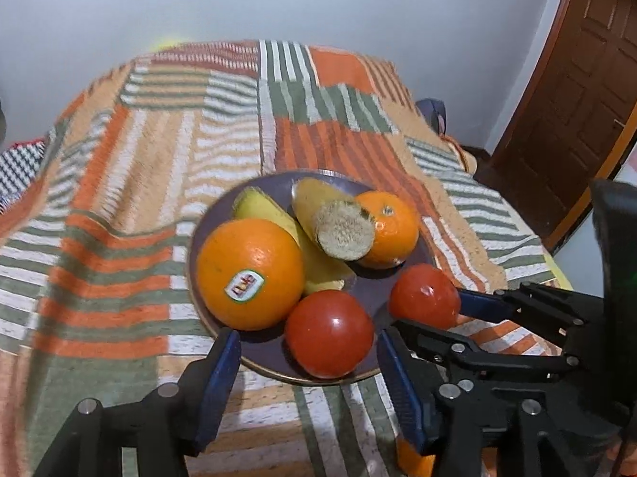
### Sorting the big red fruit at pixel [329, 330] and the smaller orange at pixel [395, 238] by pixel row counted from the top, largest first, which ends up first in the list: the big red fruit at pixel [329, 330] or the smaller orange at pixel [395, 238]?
The big red fruit.

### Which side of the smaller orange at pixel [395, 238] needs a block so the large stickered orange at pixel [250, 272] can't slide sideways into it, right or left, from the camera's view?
Left.

